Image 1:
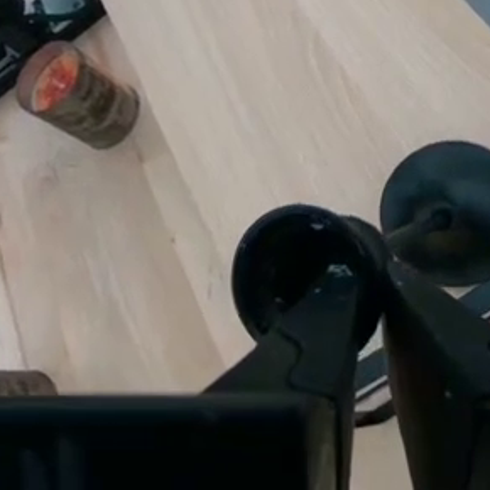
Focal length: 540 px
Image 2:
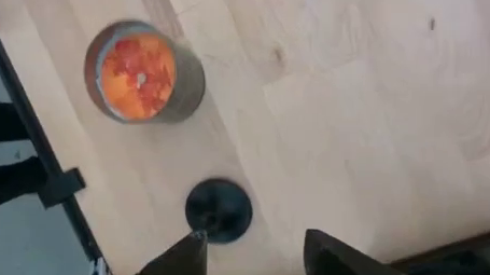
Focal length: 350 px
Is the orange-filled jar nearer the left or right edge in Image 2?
left
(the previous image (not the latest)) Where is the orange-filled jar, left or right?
left
